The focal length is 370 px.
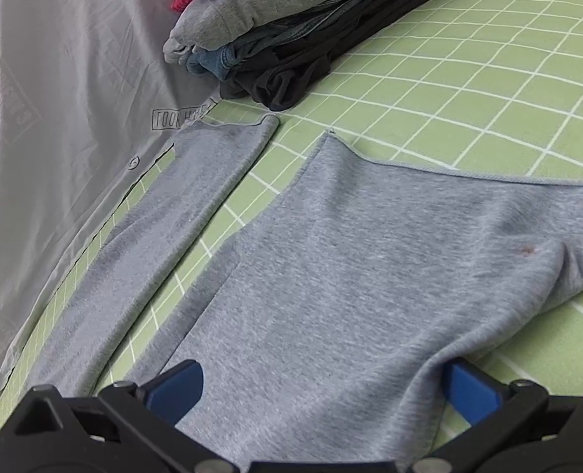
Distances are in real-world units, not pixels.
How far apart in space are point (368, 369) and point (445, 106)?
20.3 centimetres

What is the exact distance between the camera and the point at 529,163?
180mm

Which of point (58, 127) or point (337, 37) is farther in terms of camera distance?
point (58, 127)

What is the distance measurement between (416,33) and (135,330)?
16.96 inches

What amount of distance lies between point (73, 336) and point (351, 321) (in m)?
0.412

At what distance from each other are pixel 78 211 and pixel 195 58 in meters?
0.378

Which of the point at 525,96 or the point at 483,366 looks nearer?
the point at 483,366

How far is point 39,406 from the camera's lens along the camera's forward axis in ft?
0.227

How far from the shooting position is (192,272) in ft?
1.057

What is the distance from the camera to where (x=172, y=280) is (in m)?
0.335

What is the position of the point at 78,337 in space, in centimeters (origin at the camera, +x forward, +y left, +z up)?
(41.3, 28.0, -12.2)

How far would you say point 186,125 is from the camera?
2.060 feet

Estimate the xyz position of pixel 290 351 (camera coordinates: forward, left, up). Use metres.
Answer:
(0.202, 0.001, -0.064)

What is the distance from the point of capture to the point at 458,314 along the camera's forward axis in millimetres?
147

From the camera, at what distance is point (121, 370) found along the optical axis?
307 millimetres

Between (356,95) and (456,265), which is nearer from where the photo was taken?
(456,265)

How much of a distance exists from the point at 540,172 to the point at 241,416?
0.220m

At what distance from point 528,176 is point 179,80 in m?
0.574

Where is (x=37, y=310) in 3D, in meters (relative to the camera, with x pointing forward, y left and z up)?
(0.608, 0.512, -0.132)

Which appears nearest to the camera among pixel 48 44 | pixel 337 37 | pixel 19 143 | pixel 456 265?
pixel 456 265

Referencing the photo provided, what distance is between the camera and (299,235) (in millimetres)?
250

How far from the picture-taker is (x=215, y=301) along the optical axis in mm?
265

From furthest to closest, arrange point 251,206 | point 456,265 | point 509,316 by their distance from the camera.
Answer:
point 251,206 → point 456,265 → point 509,316
